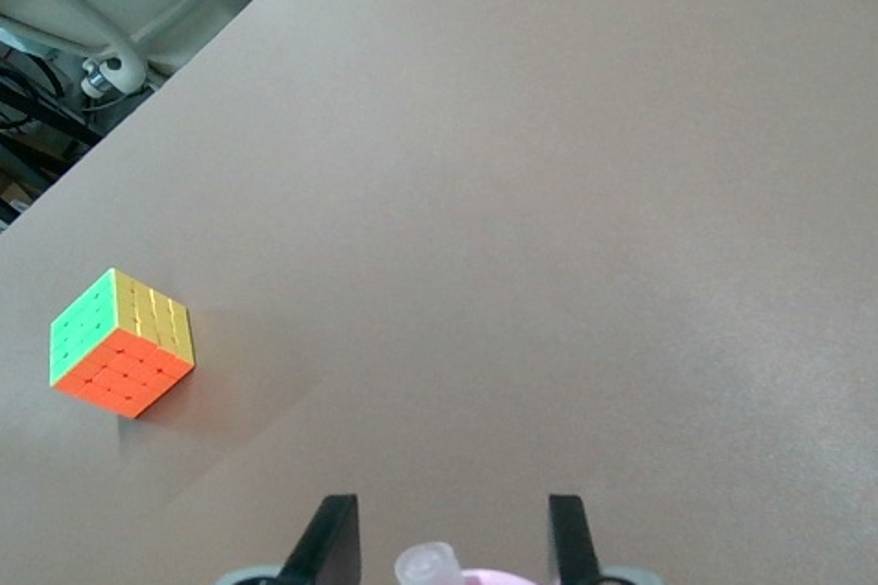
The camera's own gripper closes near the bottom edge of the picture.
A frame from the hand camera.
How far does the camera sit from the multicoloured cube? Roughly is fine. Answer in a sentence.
The multicoloured cube is at a depth of 17 inches.

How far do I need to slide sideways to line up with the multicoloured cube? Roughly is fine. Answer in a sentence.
The lateral offset of the multicoloured cube from the gripper fingertips is 9 inches to the left.

